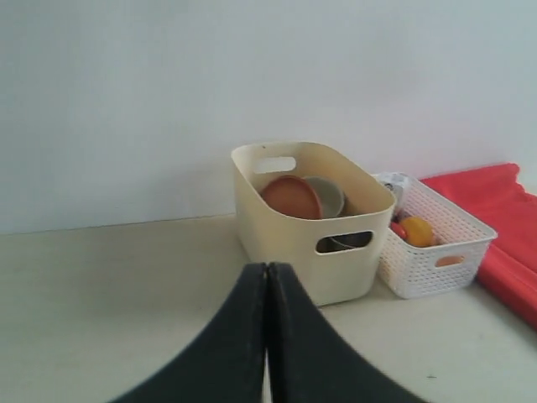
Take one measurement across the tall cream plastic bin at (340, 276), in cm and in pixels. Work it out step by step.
True size ≈ 23.3 cm
Opposite edges: (234, 165), (377, 262)
Size in the image = √((377 − 234)² + (262 − 165)²) = 173 px
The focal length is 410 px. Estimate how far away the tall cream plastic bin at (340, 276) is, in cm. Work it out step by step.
Distance = focal length × true size / size in the image = 410 × 23.3 / 173 = 55.2 cm
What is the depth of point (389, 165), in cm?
80.5
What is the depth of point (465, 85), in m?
0.769
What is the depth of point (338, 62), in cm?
67.9
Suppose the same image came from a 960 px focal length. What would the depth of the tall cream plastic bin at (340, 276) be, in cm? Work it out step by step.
Distance = focal length × true size / size in the image = 960 × 23.3 / 173 = 129.3 cm
